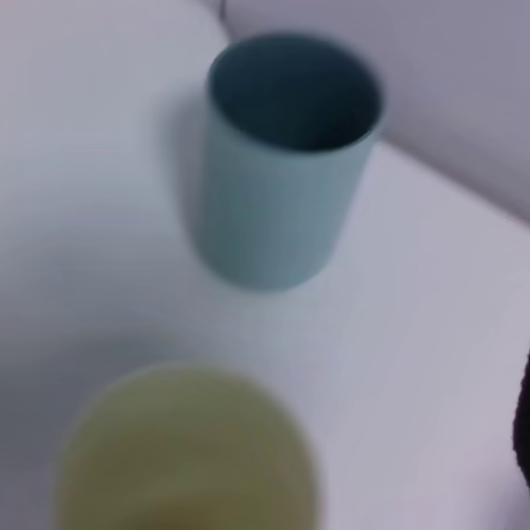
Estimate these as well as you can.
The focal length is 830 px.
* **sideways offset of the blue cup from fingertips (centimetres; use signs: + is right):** 6.7
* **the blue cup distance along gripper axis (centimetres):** 28.6
